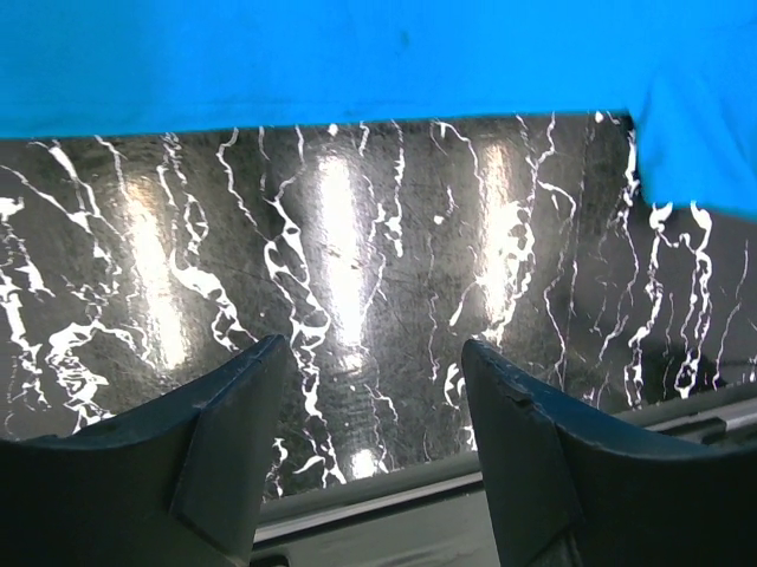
**At what distance from the camera does the blue cloth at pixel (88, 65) appear (metres)?**
approximately 0.229 metres

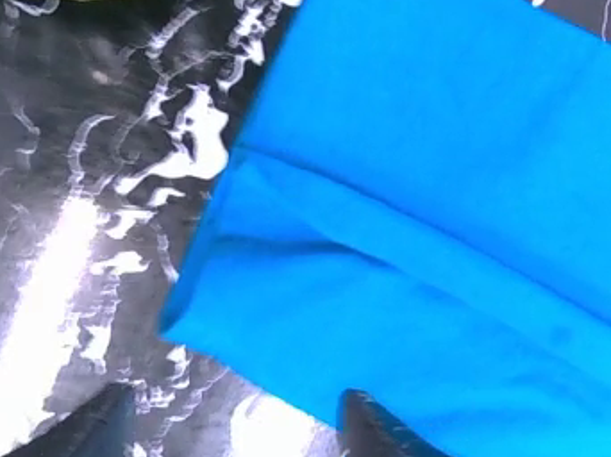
**At what distance from the camera does the blue cloth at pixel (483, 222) appear (metres)?**
approximately 0.313 metres

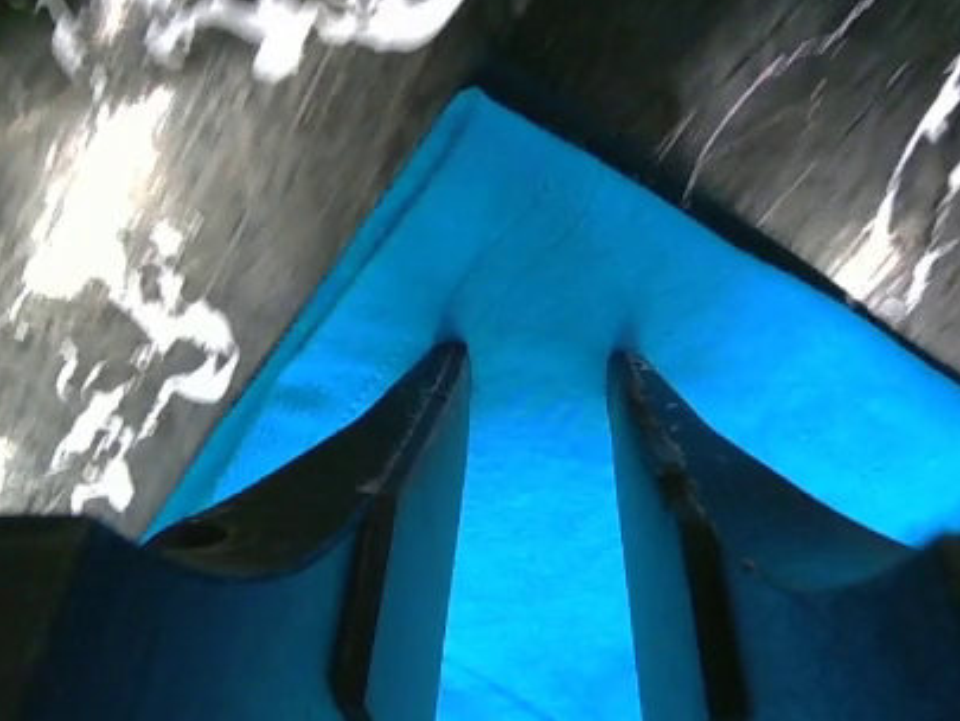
**At what distance from the camera does the blue cloth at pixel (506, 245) appear (metres)?**
approximately 0.143 metres

